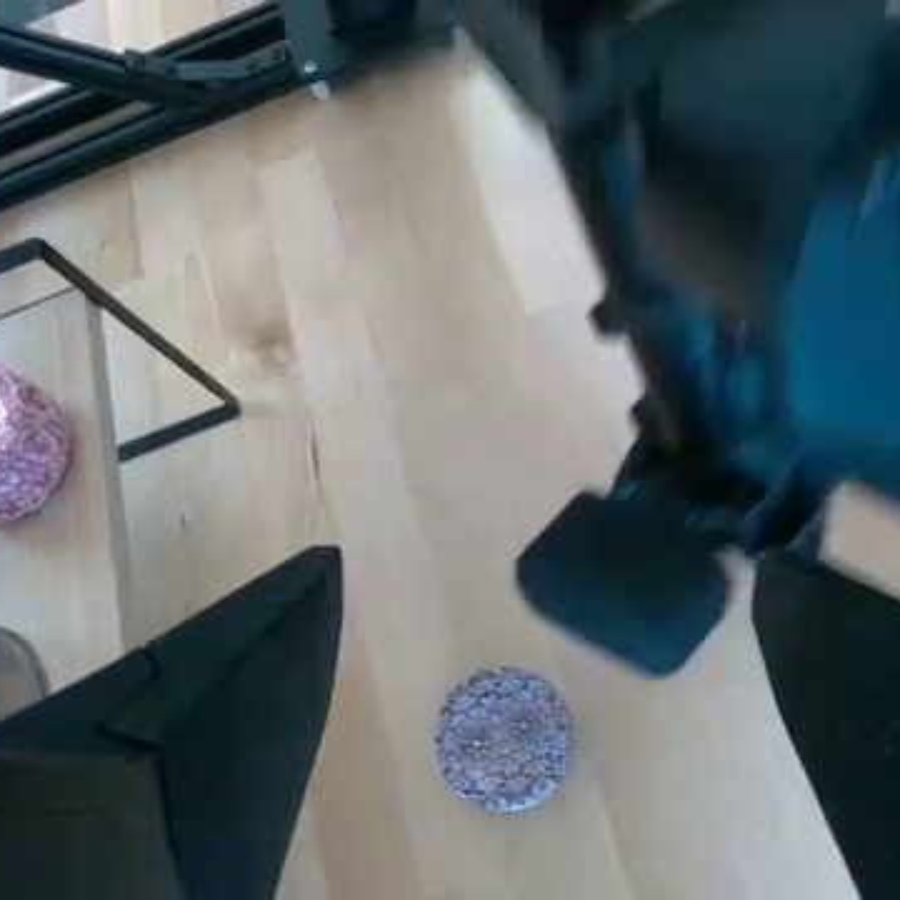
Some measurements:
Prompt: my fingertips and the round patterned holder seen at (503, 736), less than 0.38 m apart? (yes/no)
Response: yes

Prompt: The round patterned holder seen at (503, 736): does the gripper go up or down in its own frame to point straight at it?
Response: down

